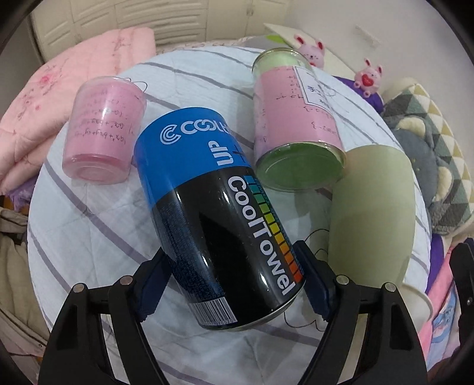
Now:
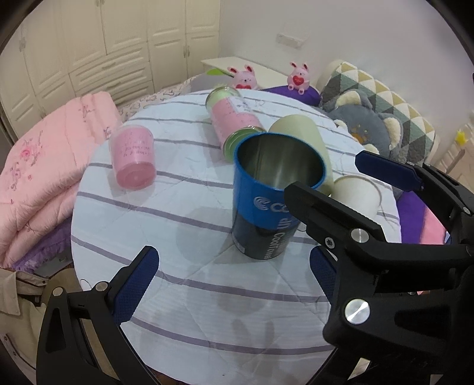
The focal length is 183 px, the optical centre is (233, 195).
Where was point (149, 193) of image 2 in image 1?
[114, 199]
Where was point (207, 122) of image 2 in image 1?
[246, 94]
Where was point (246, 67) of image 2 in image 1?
[317, 42]
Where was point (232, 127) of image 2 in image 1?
[289, 125]
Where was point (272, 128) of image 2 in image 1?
[355, 154]
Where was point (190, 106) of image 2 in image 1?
[230, 63]
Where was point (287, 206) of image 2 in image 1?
moved
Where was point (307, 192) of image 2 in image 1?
moved
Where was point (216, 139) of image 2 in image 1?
[252, 129]
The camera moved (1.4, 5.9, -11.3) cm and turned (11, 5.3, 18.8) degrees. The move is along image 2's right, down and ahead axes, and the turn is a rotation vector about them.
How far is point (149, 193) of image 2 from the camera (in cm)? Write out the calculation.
In image 1: (114, 199)
Lens distortion: too large to triangulate
Depth by eye ≈ 22.2 cm
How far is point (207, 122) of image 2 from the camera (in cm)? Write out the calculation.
In image 1: (246, 94)
Lens distortion: too large to triangulate
Depth by eye ≈ 31.2 cm
